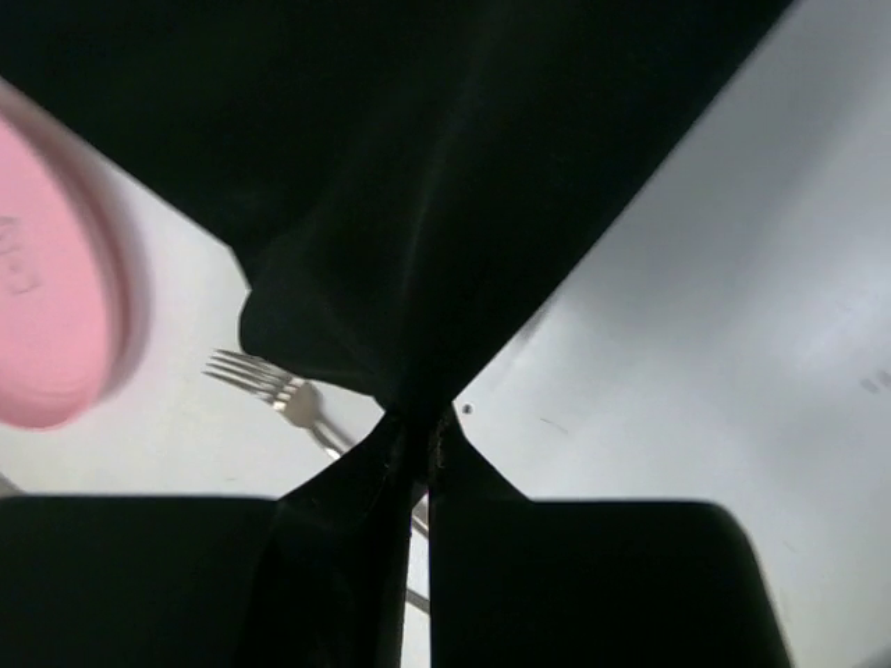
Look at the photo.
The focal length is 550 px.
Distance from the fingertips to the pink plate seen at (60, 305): 11.0 inches.
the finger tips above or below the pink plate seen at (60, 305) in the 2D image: Below.
